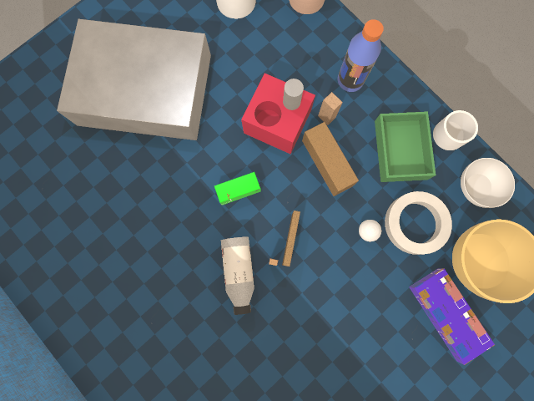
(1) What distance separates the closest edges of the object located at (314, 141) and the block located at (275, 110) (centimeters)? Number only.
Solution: 0.9
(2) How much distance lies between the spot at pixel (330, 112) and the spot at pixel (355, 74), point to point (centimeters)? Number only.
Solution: 8.1
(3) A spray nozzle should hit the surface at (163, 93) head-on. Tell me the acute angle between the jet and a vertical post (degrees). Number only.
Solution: 0
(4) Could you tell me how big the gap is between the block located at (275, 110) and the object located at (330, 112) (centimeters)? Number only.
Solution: 1.6
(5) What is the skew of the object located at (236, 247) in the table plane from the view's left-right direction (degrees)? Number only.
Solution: 83
